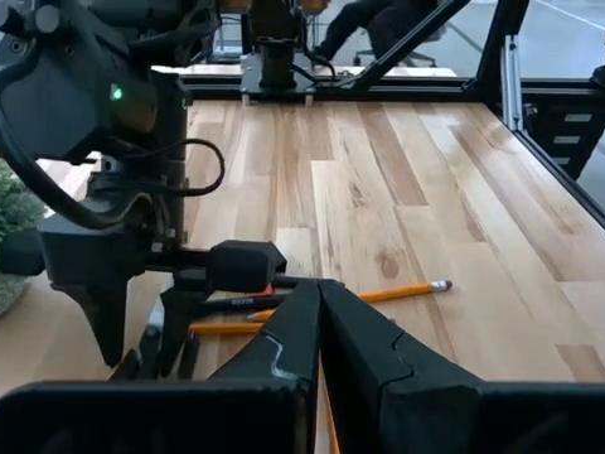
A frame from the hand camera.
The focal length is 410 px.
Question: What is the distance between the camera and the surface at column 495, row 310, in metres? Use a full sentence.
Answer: The surface at column 495, row 310 has a depth from the camera of 0.357 m.

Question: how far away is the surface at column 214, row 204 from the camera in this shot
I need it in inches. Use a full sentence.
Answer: The surface at column 214, row 204 lies at roughly 18.3 in from the camera.

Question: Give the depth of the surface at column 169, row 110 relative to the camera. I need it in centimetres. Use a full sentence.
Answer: From the lens, the surface at column 169, row 110 is about 21.9 cm away.

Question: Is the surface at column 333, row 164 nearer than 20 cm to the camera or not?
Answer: No.

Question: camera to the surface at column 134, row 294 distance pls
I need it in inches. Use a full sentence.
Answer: The surface at column 134, row 294 has a depth from the camera of 14.0 in.

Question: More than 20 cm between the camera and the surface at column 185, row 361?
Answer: Yes.

